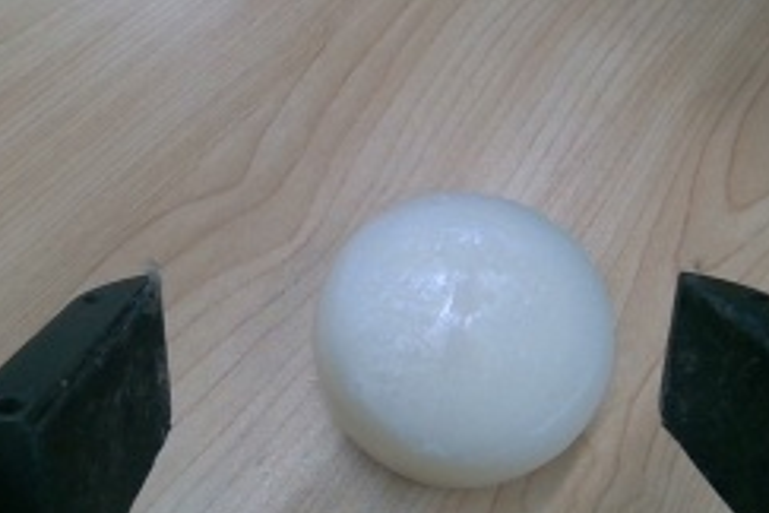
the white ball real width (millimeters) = 63
